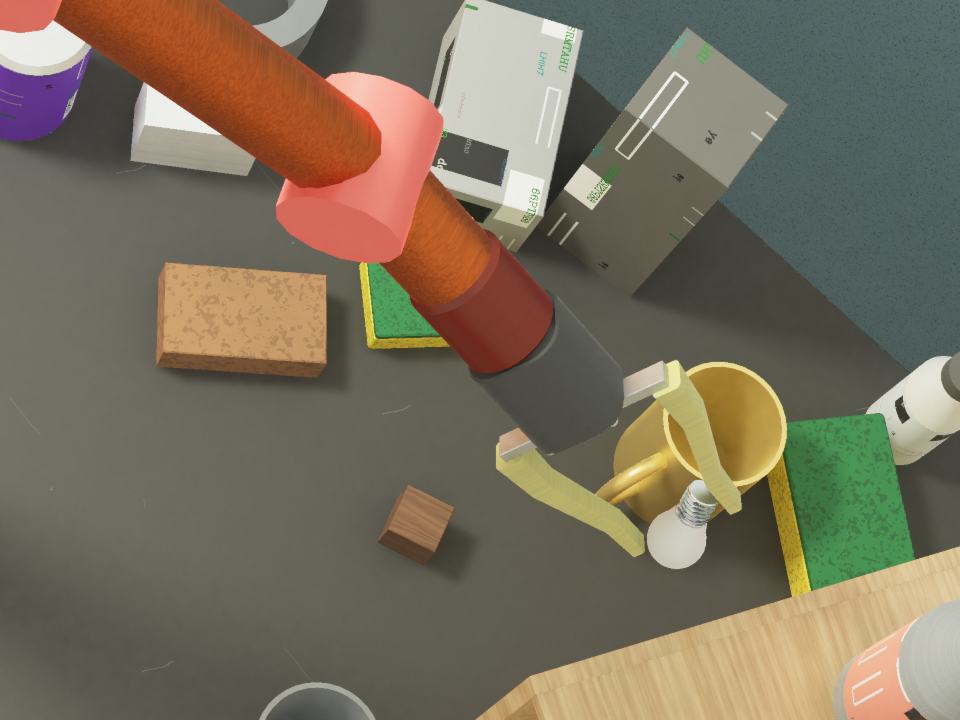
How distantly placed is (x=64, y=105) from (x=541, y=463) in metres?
0.510

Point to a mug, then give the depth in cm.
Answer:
(735, 432), 188.7 cm

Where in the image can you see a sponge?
(838,502)

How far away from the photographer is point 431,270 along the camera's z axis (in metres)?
1.337

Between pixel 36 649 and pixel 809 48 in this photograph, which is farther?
pixel 809 48

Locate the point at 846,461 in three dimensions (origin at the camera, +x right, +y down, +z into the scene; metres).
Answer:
(0.227, 0.063, 1.893)

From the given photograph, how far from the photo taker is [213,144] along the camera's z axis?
1.847m

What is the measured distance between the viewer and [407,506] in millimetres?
1819

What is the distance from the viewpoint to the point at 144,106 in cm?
183.4

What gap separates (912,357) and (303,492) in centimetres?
83.8

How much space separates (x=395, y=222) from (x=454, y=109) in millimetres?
579

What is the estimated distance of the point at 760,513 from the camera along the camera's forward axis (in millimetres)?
1909

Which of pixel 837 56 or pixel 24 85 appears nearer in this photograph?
pixel 24 85

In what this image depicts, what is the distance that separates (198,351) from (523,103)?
255mm

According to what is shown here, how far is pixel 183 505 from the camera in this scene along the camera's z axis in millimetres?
1817

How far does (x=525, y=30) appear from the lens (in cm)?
189.8

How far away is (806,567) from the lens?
1869 mm

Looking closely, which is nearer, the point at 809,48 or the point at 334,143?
the point at 334,143

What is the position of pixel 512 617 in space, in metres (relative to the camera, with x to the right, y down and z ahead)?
(0.020, 0.155, 1.847)
